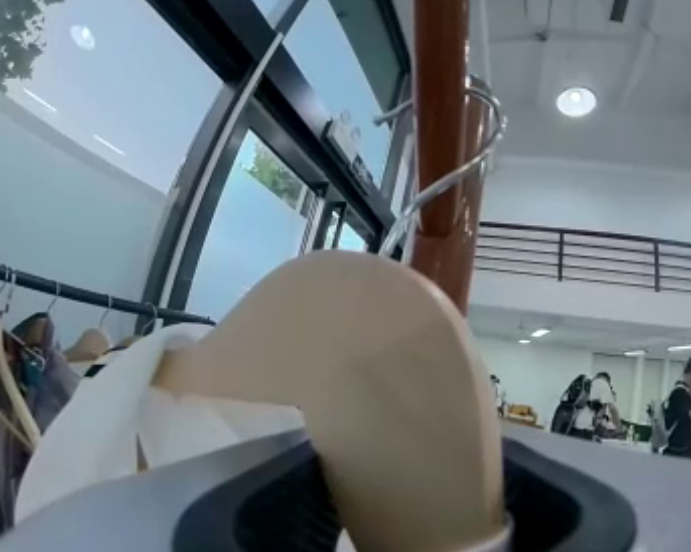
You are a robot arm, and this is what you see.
distance from camera to the spot at <502, 254>	420 cm
nearer item, the spot at <569, 111> vs the spot at <164, 33>	The spot at <164, 33>
closest to lens, the spot at <327, 99> or the spot at <685, 285>	The spot at <327, 99>
the spot at <164, 119> observed depth	97 cm
